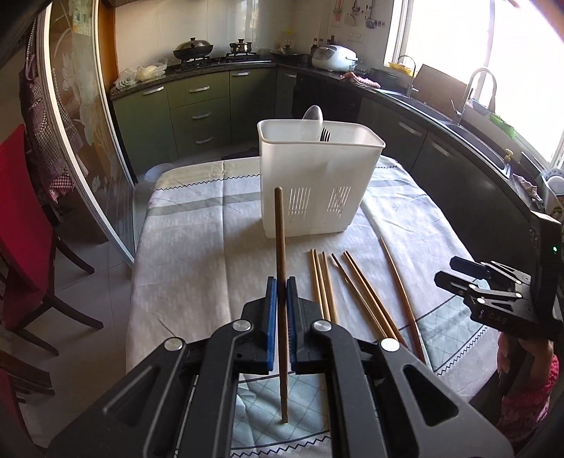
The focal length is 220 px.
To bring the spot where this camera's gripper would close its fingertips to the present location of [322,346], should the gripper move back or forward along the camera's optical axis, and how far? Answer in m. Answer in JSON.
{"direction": "back", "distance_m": 0.057}

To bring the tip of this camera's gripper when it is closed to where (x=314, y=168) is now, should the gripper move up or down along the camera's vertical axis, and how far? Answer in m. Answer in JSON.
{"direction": "up", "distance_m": 0.103}

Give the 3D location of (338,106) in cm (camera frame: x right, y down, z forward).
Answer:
(33.9, -72.0, 107.2)

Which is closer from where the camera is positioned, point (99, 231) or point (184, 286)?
point (184, 286)

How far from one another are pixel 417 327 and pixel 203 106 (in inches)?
68.14

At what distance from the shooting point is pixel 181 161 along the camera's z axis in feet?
5.291

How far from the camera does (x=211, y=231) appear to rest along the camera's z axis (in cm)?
32.5

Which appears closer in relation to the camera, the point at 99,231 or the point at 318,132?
the point at 318,132

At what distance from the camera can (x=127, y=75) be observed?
99.0cm

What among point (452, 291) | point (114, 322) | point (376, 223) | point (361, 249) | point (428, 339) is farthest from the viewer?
point (114, 322)

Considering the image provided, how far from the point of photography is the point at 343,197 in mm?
274

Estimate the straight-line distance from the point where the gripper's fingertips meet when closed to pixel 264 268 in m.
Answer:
0.161

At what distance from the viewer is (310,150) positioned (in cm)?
20.9

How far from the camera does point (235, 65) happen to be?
4.036 ft

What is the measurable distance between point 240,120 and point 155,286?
5.560ft

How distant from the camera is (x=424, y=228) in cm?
36.1

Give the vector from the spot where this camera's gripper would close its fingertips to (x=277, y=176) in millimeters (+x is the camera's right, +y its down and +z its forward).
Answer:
(-3, -94, 100)

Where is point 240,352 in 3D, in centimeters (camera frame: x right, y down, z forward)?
(-1.4, 4.4, 6.9)

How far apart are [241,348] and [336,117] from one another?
4.357ft

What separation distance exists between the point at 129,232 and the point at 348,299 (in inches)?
48.24

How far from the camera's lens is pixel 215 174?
16.48 inches

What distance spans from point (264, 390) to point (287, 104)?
174.0 centimetres

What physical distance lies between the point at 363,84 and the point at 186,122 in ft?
4.117

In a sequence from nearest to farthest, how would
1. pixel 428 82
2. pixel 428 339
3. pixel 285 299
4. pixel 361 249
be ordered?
pixel 285 299
pixel 428 339
pixel 361 249
pixel 428 82

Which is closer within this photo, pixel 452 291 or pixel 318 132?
pixel 452 291

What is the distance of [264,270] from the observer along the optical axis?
0.942 ft

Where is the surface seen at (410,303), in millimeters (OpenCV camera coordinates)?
(188, 104, 259)
